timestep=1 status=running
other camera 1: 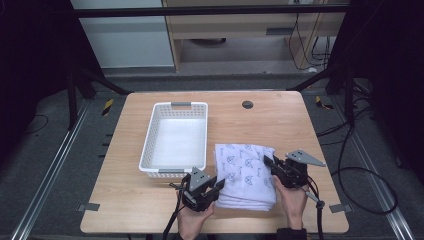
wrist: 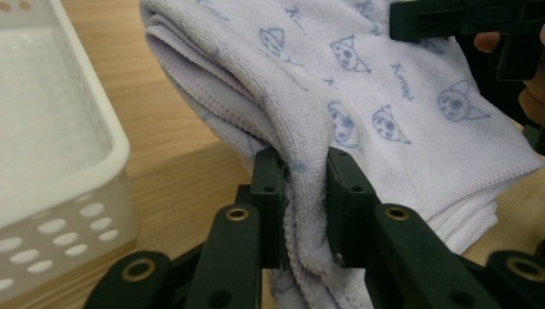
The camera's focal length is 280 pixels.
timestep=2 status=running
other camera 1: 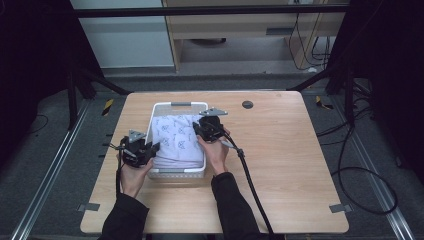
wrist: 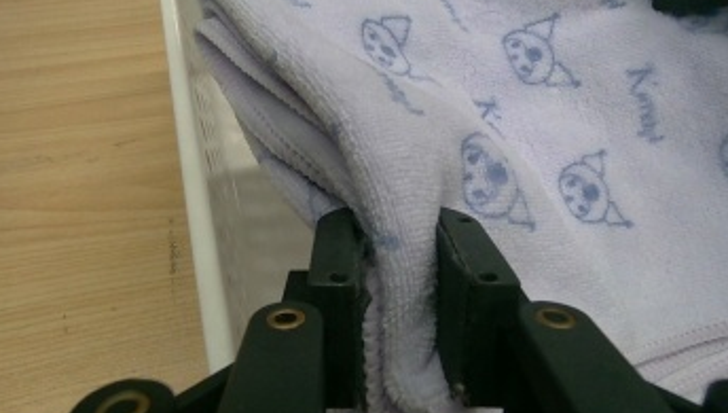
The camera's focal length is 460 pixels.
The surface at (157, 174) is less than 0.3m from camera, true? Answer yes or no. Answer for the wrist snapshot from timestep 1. Yes
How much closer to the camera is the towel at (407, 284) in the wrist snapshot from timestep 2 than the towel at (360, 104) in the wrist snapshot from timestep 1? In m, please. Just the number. 0.064
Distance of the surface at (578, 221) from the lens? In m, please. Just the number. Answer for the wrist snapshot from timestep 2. 0.152
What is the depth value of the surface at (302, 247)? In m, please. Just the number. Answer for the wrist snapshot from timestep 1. 0.089
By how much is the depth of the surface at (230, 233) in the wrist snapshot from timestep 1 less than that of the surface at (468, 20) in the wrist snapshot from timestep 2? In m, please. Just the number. 0.101
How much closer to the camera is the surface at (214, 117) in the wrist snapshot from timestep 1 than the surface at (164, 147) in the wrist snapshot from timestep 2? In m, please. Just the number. 0.123
